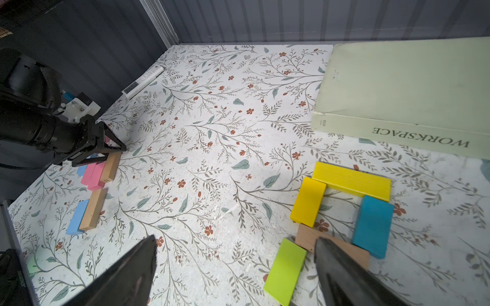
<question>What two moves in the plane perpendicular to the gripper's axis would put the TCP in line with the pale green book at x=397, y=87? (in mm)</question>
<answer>236 millimeters right and 52 millimeters up should do it.</answer>
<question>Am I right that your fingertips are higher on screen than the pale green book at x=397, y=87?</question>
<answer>No.</answer>
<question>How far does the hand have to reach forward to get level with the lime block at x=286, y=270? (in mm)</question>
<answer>Roughly 59 millimeters.</answer>
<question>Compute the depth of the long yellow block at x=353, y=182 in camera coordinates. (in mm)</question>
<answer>The camera is 230 millimeters from the long yellow block at x=353, y=182.</answer>
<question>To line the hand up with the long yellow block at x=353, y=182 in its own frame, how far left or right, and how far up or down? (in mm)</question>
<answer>The in-plane displacement from the gripper axis to the long yellow block at x=353, y=182 amounts to 154 millimeters right and 51 millimeters down.</answer>
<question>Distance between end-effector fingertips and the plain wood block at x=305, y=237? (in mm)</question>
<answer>154 millimeters, roughly.</answer>
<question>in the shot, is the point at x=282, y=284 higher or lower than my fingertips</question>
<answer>In the shot, the point at x=282, y=284 appears lower than the fingertips.</answer>
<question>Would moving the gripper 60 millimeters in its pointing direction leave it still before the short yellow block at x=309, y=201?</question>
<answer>yes</answer>
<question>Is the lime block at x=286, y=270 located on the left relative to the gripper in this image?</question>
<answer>no</answer>
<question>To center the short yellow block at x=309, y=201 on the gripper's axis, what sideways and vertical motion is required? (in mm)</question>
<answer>The alignment correction needed for the short yellow block at x=309, y=201 in the end effector's frame is 96 millimeters right and 75 millimeters down.</answer>
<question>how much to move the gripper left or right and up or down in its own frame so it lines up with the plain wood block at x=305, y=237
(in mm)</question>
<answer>To center the plain wood block at x=305, y=237 on the tool axis, the gripper moves 83 millimeters right and 98 millimeters down.</answer>
